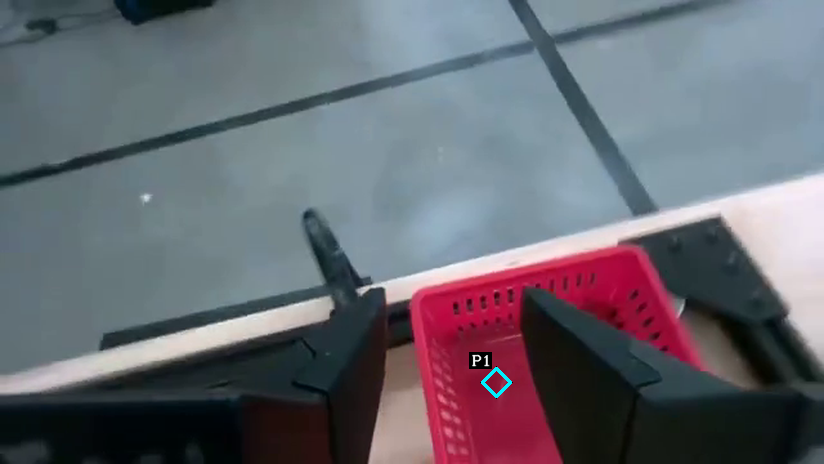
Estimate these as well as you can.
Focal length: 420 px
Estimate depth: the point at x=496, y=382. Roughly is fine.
9 inches.
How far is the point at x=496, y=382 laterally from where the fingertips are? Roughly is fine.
Right 1 inch.
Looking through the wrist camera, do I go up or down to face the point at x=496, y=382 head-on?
Down.
